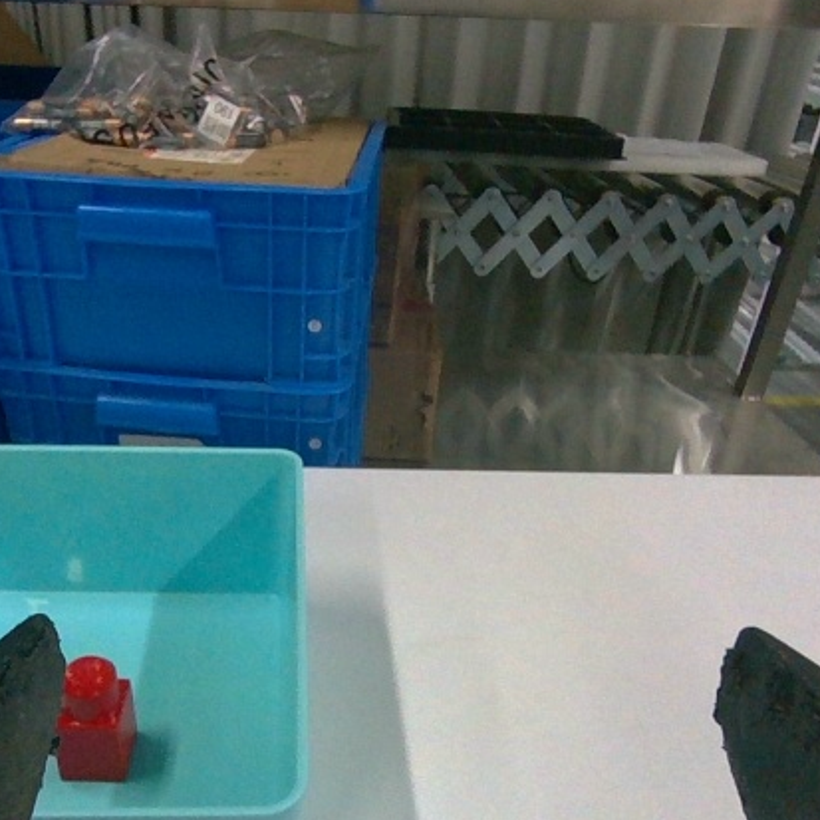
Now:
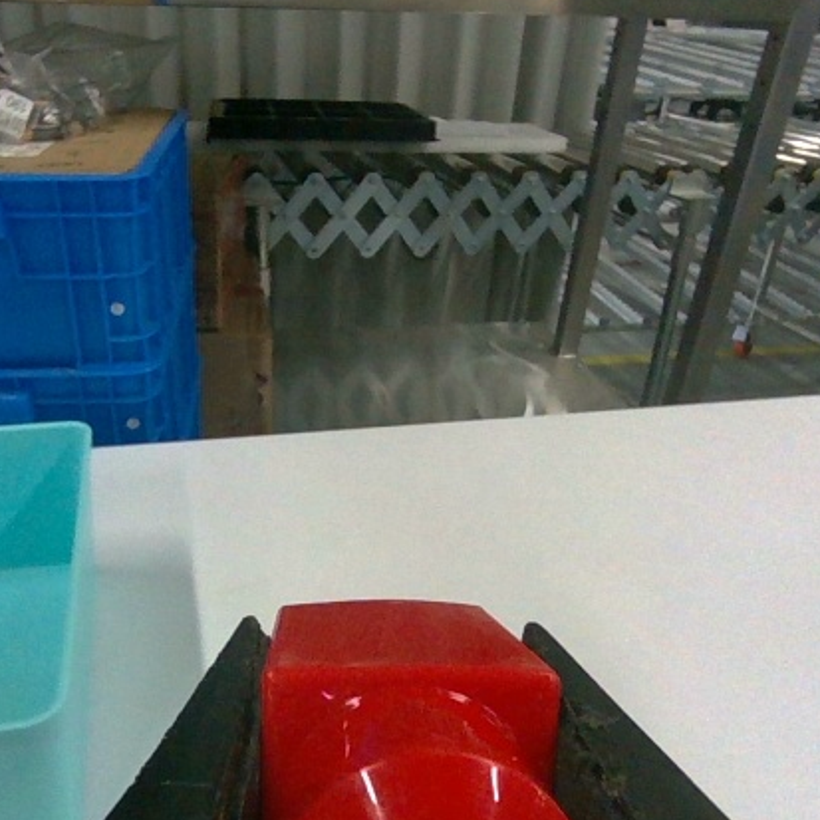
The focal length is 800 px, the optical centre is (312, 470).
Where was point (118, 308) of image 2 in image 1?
[315, 325]
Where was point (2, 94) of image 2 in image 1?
[211, 100]
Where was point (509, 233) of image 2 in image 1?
[694, 260]
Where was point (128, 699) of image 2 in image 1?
[324, 757]
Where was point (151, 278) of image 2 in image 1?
[350, 296]
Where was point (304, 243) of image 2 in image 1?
[473, 259]
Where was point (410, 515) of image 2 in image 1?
[617, 577]
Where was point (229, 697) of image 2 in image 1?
on the gripper
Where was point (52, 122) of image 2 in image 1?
[256, 129]
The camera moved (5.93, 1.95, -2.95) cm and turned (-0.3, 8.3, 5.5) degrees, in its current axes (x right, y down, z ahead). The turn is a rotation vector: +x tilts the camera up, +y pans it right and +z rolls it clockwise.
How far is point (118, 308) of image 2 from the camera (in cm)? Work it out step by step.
Same point in image 1: (315, 325)
Lens distortion: small
With the camera's turn undone = (315, 325) rotated by (0.3, -8.3, -5.5) degrees = (184, 325)
Parallax in x = 184 - 118 = 66 px
Pixels from centre = 184 - 312 = -128 px
Depth = (focal length · move right - pixels from centre · move ahead) / parallax = (800 · 5.93 - (-128) · (-2.95)) / 66 = (4744 - 377.6) / 66 = 4366.4 / 66 = 66.2 cm
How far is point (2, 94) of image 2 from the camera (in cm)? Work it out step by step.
Same point in image 1: (211, 100)
Lens distortion: small
With the camera's turn undone = (211, 100) rotated by (0.3, -8.3, -5.5) degrees = (53, 100)
Parallax in x = 53 - 2 = 51 px
Pixels from centre = 53 - 312 = -259 px
Depth = (focal length · move right - pixels from centre · move ahead) / parallax = (800 · 5.93 - (-259) · (-2.95)) / 51 = (4744 - 764.05) / 51 = 3979.95 / 51 = 78.0 cm
